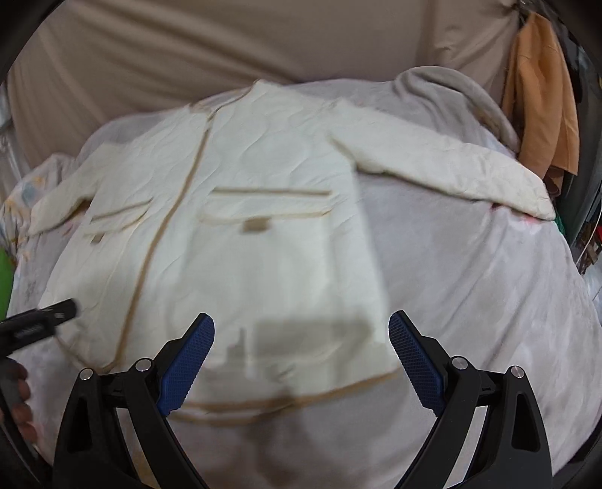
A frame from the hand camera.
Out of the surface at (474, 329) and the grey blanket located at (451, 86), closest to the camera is the surface at (474, 329).
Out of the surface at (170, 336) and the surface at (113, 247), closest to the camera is the surface at (170, 336).
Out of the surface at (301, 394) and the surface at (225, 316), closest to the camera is the surface at (301, 394).
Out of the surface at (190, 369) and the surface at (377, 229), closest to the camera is the surface at (190, 369).
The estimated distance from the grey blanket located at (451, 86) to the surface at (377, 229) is 45.0 cm.
